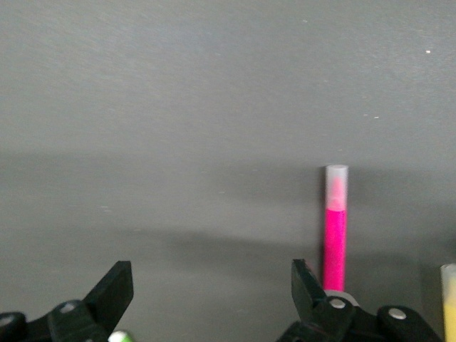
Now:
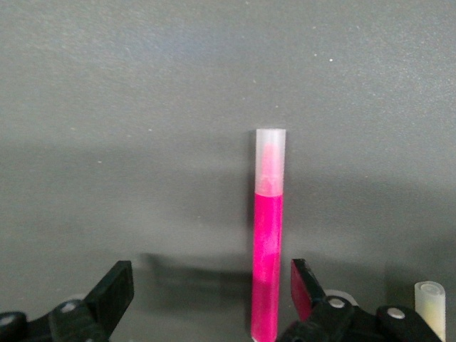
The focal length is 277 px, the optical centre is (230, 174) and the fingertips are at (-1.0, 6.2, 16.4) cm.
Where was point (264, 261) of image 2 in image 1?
[335, 254]
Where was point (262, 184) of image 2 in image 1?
[332, 203]
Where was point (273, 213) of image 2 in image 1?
[340, 222]
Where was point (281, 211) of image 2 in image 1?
[346, 220]
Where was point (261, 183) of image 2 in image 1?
[331, 202]
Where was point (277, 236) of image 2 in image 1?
[343, 236]
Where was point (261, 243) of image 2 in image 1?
[331, 242]
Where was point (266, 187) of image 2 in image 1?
[334, 204]
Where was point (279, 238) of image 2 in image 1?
[344, 238]
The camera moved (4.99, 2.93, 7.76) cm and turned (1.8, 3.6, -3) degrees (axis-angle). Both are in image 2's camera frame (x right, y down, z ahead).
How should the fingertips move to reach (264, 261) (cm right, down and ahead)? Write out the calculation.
Same point in image 1: (335, 254)
Lens distortion: small
With the camera's turn undone = (335, 254) rotated by (-1.8, -3.6, 3) degrees = (312, 267)
Parallax in x = 312 − 264 = 48 px
Pixels from centre = 312 − 230 = 82 px
Depth = (focal length × move right − pixels from centre × move ahead) / parallax = (277 × 4.99 − 82 × 7.76) / 48 = (1382.23 − 636.32) / 48 = 745.91 / 48 = 15.5 cm
Right of the camera = (x − centre x) × depth / focal length = (264 − 230) × 15.5 / 277 = 1.9 cm
Down from the camera = (y − centre y) × depth / focal length = (261 − 174) × 15.5 / 277 = 4.9 cm
Offset = (right, down, depth) − fingertips = (1.9, 4.9, 15.5) − (-1.0, 6.2, 16.4) = (2.9, -1.3, -0.9) cm
Between the fingers? maybe
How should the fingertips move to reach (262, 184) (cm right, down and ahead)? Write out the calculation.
Same point in image 1: (332, 203)
Lens distortion: small
With the camera's turn undone = (332, 203) rotated by (-1.8, -3.6, 3) degrees = (311, 216)
Parallax in x = 311 − 262 = 49 px
Pixels from centre = 311 − 230 = 81 px
Depth = (focal length × move right − pixels from centre × move ahead) / parallax = (277 × 4.99 − 81 × 7.76) / 49 = (1382.23 − 628.56) / 49 = 753.67 / 49 = 15.4 cm
Right of the camera = (x − centre x) × depth / focal length = (262 − 230) × 15.4 / 277 = 1.8 cm
Down from the camera = (y − centre y) × depth / focal length = (184 − 174) × 15.4 / 277 = 0.6 cm
Offset = (right, down, depth) − fingertips = (1.8, 0.6, 15.4) − (-1.0, 6.2, 16.4) = (2.8, -5.6, -1.0) cm
Between the fingers? no
